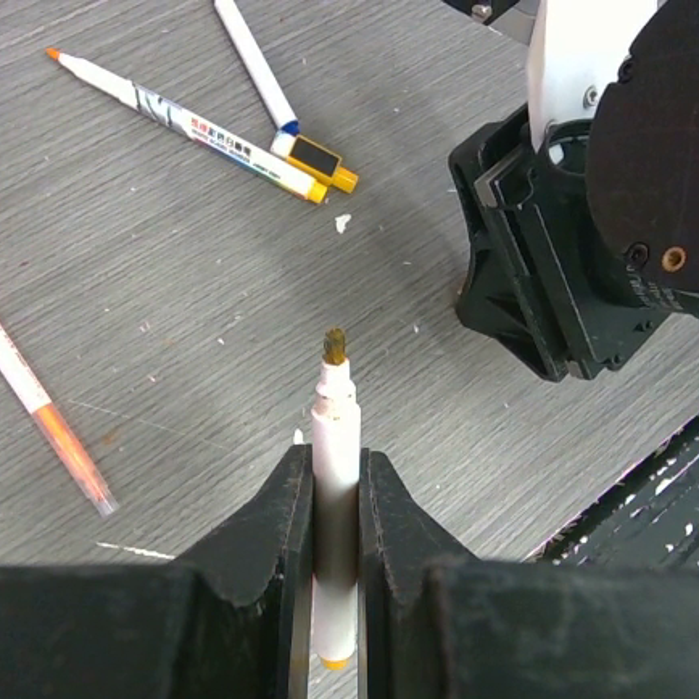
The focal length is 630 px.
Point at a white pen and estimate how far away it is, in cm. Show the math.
Pixel: (137, 97)
Endpoints: (47, 50), (325, 196)
Size in pixels = sqrt((325 - 47)^2 + (196 - 50)^2) = 314 px
Actual size: about 13.6 cm
Distance from the camera = focal length * actual size / size in pixels = 630 * 13.6 / 314 = 27.3 cm
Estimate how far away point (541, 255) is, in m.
0.205
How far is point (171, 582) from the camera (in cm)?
3.9
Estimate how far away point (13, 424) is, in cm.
26.0
